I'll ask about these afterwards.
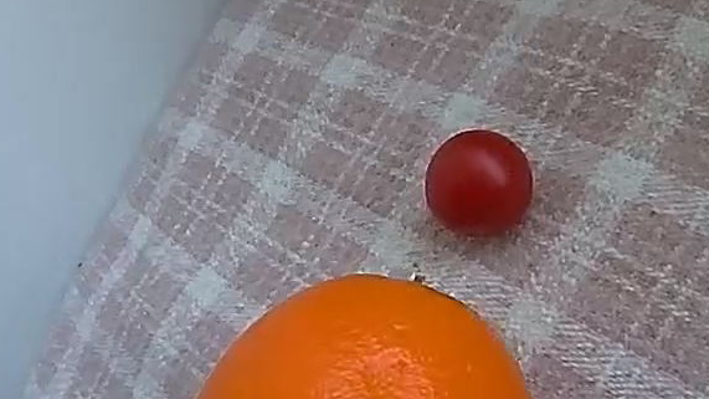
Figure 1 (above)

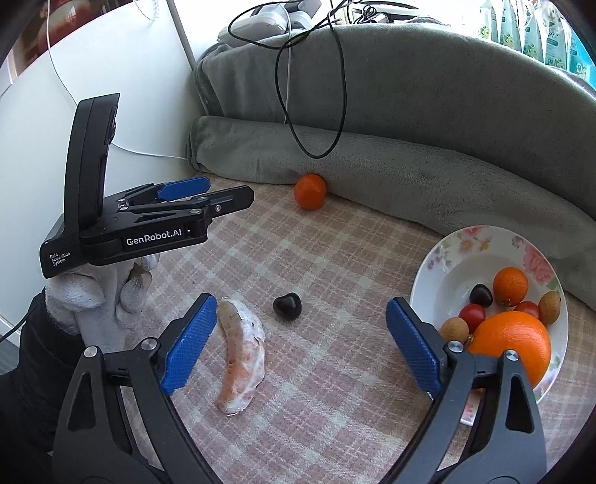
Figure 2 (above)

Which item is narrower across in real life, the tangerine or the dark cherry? dark cherry
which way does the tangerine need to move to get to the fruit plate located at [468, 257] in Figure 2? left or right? right
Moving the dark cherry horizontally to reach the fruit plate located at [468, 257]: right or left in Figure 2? right
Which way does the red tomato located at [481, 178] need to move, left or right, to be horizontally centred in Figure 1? left
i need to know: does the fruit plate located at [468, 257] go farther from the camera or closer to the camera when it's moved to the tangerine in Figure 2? farther
